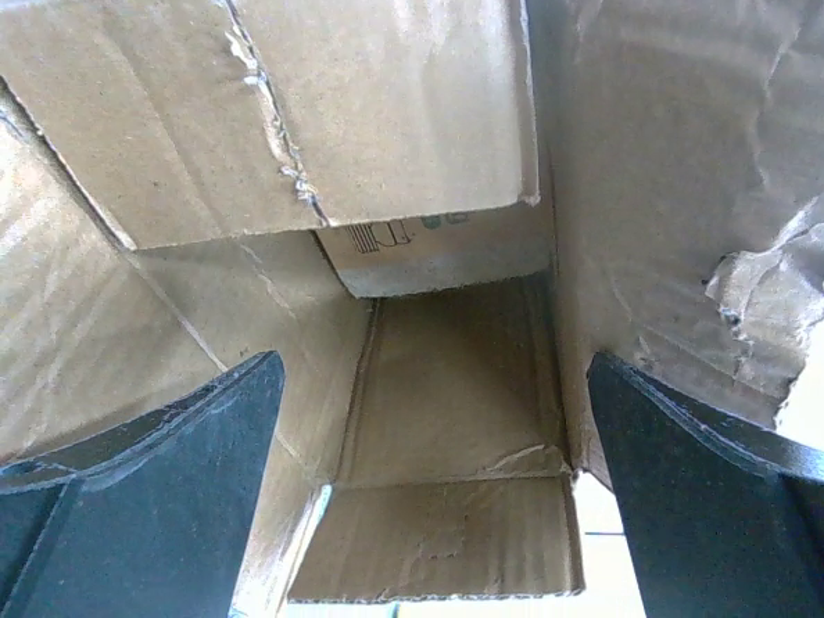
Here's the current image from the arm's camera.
The box at (217,97) on the left side of the tool?
yes

What distance along the pointing axis separates the jaws from the box at (217,97)?
0.9 cm

